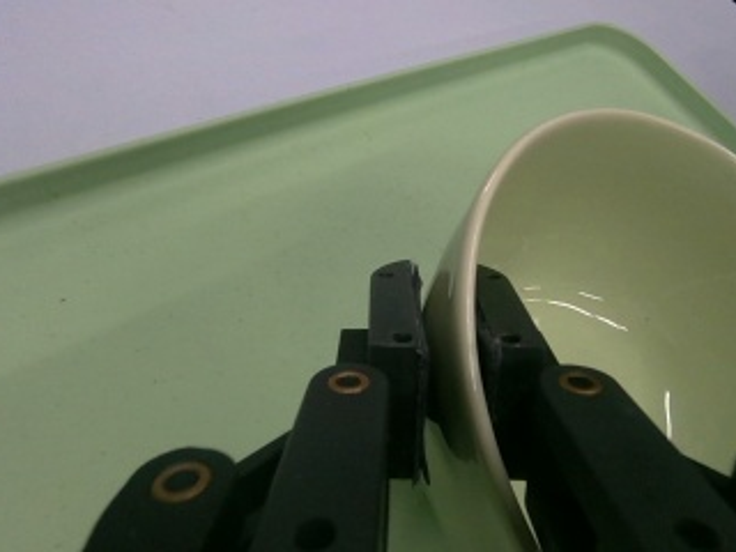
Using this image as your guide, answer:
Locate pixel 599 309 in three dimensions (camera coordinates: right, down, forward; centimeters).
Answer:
(7.0, 1.0, 14.9)

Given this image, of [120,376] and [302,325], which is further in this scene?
[302,325]

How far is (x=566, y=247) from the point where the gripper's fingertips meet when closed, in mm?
51

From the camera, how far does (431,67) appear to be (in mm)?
218

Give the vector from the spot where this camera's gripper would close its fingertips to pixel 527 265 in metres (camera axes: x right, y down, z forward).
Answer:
(0.033, -0.011, 0.029)

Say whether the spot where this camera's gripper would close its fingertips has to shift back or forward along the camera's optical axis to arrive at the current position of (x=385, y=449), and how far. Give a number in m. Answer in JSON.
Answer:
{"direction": "back", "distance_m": 0.054}

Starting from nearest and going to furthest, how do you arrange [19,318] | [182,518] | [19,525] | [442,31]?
[182,518], [19,525], [19,318], [442,31]

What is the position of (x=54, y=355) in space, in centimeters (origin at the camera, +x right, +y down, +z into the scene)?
(-8.0, 2.0, 12.9)

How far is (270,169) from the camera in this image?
0.582 feet

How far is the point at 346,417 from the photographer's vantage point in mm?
64

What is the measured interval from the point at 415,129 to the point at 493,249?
98mm

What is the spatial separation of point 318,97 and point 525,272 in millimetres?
102

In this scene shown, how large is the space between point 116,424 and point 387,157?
130 millimetres

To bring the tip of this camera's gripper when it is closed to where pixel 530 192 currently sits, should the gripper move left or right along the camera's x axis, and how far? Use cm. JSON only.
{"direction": "right", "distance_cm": 2.4}

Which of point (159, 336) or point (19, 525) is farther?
point (159, 336)

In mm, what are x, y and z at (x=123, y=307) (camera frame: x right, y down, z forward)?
(-68, 9, 140)

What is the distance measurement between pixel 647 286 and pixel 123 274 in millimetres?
148

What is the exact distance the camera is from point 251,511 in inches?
2.50

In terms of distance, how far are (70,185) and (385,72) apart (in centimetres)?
13.9

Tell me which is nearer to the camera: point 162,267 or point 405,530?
point 405,530

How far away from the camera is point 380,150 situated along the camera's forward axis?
19.7cm

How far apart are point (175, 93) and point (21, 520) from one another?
0.468 ft

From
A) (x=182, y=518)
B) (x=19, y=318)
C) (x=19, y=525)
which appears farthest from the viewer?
(x=19, y=318)

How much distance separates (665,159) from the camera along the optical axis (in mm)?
106

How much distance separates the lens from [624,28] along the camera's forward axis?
1.042ft

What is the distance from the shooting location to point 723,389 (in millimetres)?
138

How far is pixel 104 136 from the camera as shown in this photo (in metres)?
0.168
